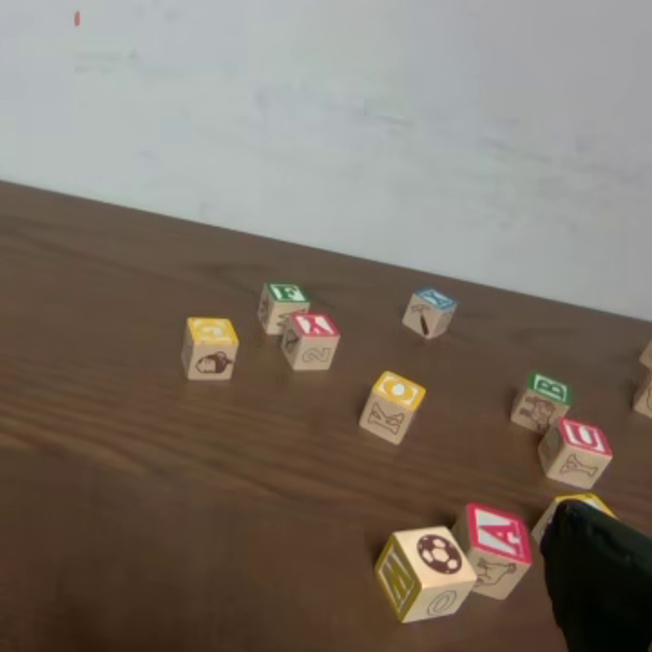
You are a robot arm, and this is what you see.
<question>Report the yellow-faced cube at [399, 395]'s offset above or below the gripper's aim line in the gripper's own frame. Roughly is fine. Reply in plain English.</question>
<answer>In the gripper frame, the vertical correction needed to align with the yellow-faced cube at [399, 395] is 13 cm down.</answer>
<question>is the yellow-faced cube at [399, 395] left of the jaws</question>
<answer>nope</answer>
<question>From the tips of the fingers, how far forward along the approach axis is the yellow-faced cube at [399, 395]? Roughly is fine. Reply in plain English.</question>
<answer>The forward distance from the fingertips along the gripper's axis to the yellow-faced cube at [399, 395] is 24 cm.</answer>
